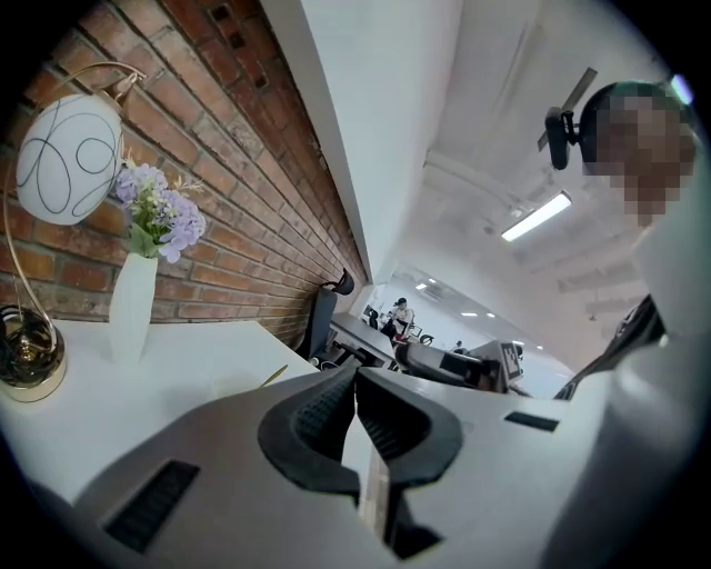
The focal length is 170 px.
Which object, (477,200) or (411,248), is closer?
(477,200)

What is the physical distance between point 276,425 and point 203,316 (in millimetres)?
589

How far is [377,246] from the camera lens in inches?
63.58

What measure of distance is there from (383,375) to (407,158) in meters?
1.39

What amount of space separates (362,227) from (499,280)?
3507 millimetres

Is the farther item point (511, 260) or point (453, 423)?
point (511, 260)

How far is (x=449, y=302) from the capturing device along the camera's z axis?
4.30 meters

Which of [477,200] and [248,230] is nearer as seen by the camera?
[248,230]

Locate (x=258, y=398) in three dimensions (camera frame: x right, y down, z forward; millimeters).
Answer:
(-44, 52, 61)

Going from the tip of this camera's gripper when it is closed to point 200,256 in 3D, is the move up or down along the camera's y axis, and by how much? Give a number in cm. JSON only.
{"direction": "up", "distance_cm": 12.8}

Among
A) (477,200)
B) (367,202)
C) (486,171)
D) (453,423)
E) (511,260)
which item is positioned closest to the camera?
(453,423)

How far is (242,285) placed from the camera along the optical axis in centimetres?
53.2

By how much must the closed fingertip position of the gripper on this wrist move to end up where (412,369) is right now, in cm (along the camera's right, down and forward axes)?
(5.7, 4.4, 6.6)

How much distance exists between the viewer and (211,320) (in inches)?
18.02

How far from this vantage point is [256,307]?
2.157 feet

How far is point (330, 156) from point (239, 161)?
0.992ft

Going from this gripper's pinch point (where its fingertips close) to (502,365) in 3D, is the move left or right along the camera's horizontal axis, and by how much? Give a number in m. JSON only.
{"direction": "right", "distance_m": 0.185}

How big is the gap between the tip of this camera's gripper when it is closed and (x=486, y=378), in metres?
0.18

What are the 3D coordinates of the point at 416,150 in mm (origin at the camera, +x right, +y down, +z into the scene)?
(494, -1108, 1124)

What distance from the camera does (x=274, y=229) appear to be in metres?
0.56

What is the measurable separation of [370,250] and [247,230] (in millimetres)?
1110

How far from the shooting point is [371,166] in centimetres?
63.5

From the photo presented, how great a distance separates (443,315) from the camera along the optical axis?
4.37m

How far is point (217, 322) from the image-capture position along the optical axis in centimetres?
47.5

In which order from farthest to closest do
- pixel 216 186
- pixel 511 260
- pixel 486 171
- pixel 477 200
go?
pixel 511 260 > pixel 477 200 > pixel 486 171 > pixel 216 186

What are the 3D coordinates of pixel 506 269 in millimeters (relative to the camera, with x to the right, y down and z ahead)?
(3133, -319, 2819)

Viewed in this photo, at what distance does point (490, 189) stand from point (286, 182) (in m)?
2.17
